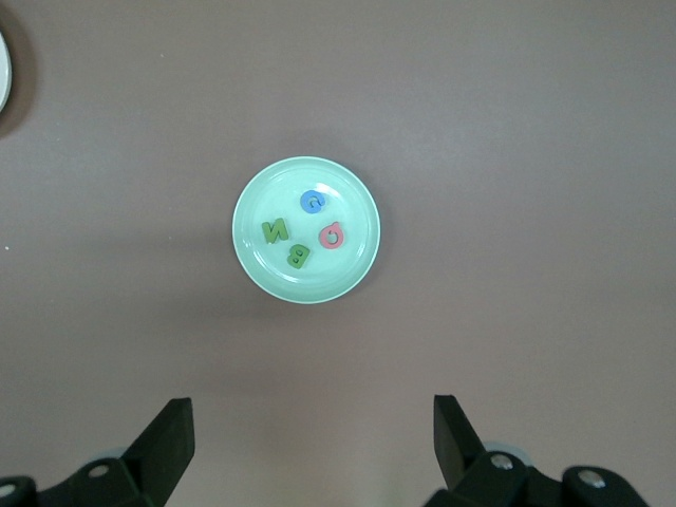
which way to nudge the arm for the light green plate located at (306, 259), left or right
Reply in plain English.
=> Horizontally, the light green plate located at (306, 259) is offset from the gripper to the left.
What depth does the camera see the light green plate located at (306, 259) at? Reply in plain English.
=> The depth of the light green plate located at (306, 259) is 57.5 centimeters.
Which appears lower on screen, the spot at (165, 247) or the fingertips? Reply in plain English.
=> The fingertips are lower in the camera image.
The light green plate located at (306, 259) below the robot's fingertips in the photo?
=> No.
